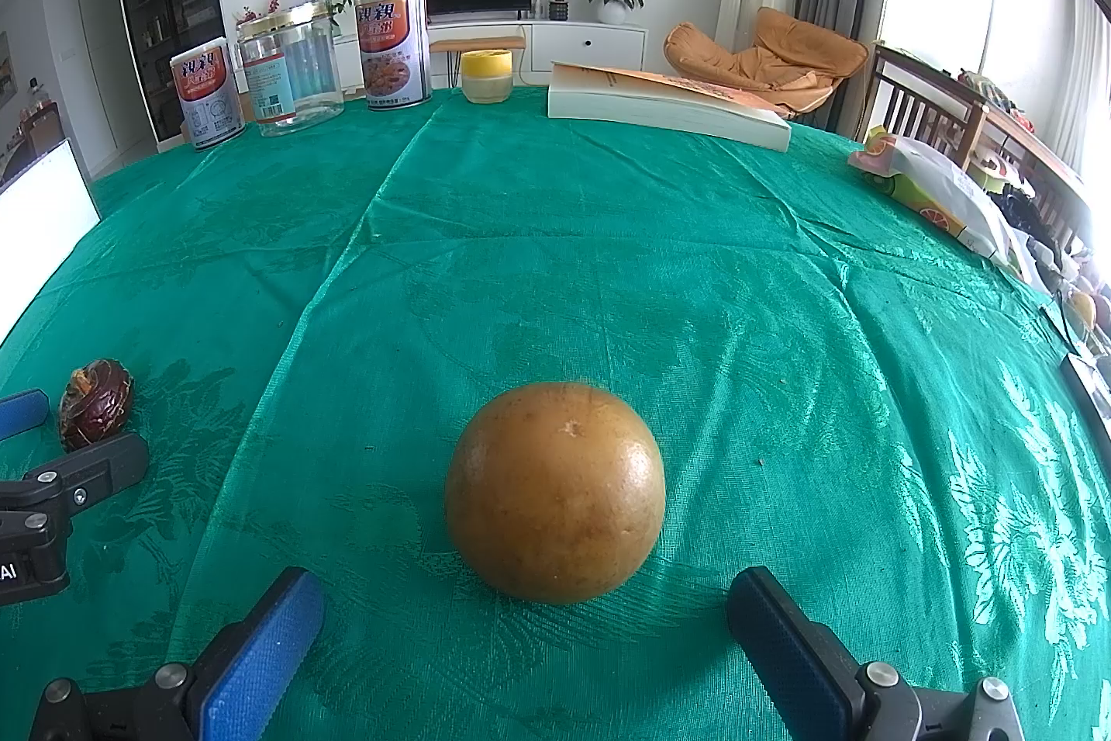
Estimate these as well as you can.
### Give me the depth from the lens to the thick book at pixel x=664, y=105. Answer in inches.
11.7 inches

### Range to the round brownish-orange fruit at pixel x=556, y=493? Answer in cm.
8.5 centimeters

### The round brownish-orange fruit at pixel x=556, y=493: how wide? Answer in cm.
4.4 centimeters

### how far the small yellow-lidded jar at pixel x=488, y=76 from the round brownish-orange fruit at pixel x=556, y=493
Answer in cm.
40.2 centimeters

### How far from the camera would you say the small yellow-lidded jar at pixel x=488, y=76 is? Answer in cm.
32.8 centimeters

